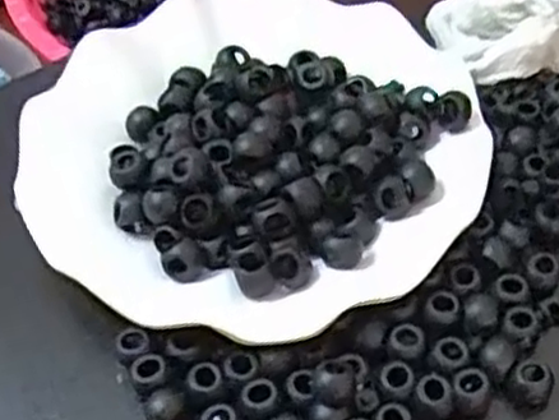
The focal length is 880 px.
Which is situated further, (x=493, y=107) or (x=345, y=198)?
(x=493, y=107)

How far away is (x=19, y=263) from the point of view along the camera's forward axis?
1.458ft

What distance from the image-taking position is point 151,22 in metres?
0.40

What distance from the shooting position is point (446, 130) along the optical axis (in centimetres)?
35.1

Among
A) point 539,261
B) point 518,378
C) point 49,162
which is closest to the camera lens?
point 518,378

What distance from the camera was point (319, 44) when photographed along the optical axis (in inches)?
15.28

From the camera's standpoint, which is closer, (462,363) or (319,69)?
(462,363)

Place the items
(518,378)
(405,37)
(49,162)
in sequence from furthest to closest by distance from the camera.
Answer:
(405,37) > (49,162) > (518,378)

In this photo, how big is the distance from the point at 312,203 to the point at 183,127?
0.206 ft

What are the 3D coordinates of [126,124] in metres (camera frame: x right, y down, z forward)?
(-0.064, -0.036, 0.377)

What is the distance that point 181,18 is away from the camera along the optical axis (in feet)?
1.28

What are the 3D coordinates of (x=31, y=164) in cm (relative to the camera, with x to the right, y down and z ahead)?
(-9.6, -1.7, 35.0)

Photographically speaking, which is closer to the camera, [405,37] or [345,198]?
[345,198]

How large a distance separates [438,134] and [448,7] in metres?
0.09

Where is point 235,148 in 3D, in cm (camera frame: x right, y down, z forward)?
(-1.7, -2.3, 34.0)

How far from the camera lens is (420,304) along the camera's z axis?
310mm

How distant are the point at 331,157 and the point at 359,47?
74 millimetres

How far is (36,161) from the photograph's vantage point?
0.35 metres

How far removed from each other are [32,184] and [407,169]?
0.14 meters

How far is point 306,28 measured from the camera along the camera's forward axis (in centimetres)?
39.0

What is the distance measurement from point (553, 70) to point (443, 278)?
13.1 cm

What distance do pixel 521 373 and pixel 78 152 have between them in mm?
190

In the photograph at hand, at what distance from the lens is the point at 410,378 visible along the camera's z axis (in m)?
0.29
